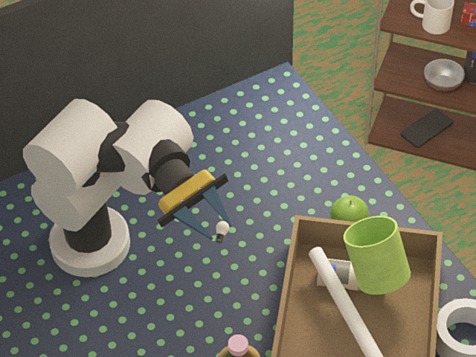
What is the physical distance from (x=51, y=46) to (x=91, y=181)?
283 mm

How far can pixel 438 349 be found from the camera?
6.055 ft

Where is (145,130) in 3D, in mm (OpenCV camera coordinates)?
(-151, -78, 1795)

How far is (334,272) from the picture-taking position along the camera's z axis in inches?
73.89

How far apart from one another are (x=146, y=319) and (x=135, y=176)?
0.27 metres

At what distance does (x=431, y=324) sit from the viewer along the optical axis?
71.87 inches

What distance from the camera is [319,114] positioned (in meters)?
2.21

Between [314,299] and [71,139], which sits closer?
[71,139]

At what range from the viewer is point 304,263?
1975 millimetres

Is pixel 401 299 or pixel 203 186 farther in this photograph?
pixel 401 299

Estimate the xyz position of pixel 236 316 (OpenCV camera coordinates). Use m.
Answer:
(-0.003, 0.240, 1.909)

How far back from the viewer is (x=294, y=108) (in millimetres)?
2225

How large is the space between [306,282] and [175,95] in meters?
0.50

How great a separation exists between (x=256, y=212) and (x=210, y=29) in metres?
0.37

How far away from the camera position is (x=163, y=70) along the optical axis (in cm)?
213.9

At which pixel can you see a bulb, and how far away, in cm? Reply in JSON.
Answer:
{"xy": [221, 231], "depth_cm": 170.9}

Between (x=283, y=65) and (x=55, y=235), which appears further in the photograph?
(x=283, y=65)

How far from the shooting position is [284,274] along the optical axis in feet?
6.44
